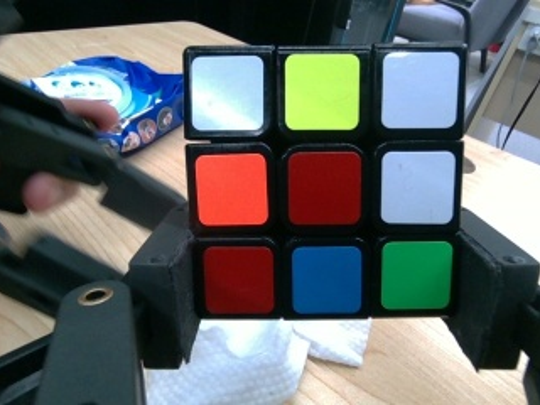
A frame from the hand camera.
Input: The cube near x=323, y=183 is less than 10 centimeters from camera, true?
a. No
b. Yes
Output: b.
